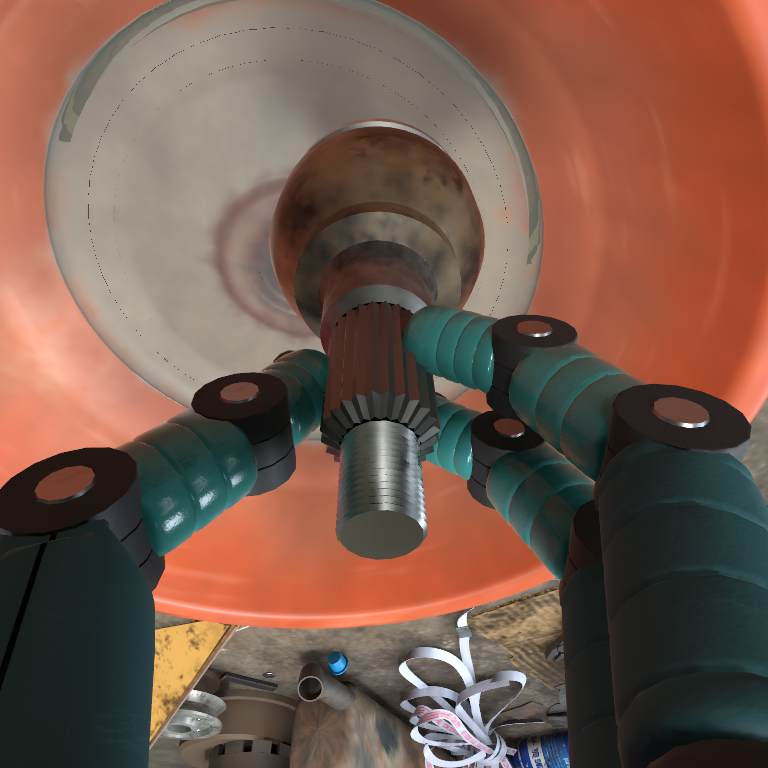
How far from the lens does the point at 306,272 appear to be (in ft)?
0.493

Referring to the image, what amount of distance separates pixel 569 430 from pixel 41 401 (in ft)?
1.146

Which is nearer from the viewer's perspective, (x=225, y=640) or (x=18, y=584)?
(x=18, y=584)

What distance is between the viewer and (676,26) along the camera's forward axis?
0.169 meters

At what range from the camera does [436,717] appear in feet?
2.488

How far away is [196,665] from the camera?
659 millimetres

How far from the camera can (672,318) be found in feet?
0.863

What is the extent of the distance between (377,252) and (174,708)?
72.2 cm

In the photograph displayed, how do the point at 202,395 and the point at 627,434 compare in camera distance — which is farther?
the point at 202,395

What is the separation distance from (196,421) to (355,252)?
68 mm

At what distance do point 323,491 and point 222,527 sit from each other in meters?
0.078

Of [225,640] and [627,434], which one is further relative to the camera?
[225,640]

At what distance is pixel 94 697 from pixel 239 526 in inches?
14.15

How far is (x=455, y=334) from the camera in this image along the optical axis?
0.358 ft

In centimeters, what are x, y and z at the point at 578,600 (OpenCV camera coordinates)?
(2.9, 3.2, 8.0)

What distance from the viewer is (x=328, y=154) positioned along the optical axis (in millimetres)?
153

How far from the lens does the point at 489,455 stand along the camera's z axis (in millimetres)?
111

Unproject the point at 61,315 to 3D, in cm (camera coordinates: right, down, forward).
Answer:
(-20.2, -4.3, 33.8)

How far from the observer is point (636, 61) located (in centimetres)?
19.4

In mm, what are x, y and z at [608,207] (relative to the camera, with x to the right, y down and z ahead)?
(113, -88, 270)

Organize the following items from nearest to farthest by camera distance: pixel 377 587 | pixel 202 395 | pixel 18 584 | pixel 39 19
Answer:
pixel 18 584 < pixel 202 395 < pixel 39 19 < pixel 377 587

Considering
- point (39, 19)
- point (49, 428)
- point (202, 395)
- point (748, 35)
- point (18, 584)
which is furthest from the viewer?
point (49, 428)

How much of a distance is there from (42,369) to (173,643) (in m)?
0.469
